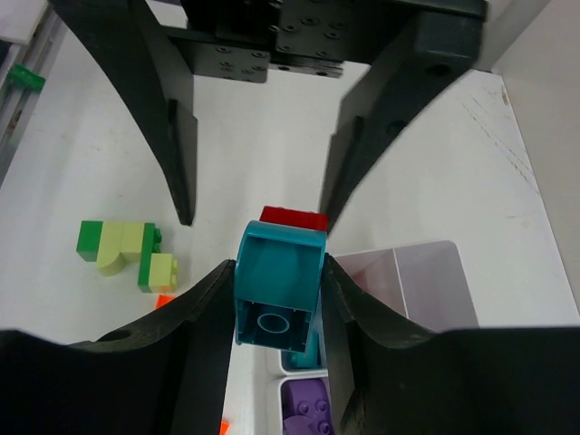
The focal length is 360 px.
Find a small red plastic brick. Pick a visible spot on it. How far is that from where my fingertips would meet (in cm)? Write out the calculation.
Where the fingertips would meet: pixel (279, 266), depth ≈ 14.9 cm
Small red plastic brick: pixel (275, 215), depth ≈ 17.1 cm
Forward = object depth − fingertip depth = 17.1 − 14.9 = 2.2 cm
Right of the fingertips ≈ -0.3 cm
Down from the fingertips ≈ -2.2 cm
Straight-line distance = √(forward² + right² + down²) = √(2.2² + (-0.3)² + (-2.2)²) = 3.1 cm
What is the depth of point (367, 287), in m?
0.351
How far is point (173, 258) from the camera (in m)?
0.349
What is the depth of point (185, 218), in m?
0.186
